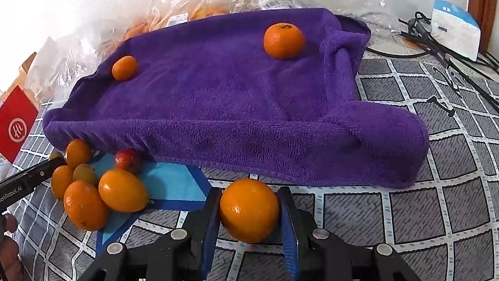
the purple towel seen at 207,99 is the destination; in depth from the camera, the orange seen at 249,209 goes farther
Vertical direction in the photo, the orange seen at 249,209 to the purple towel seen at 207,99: up.
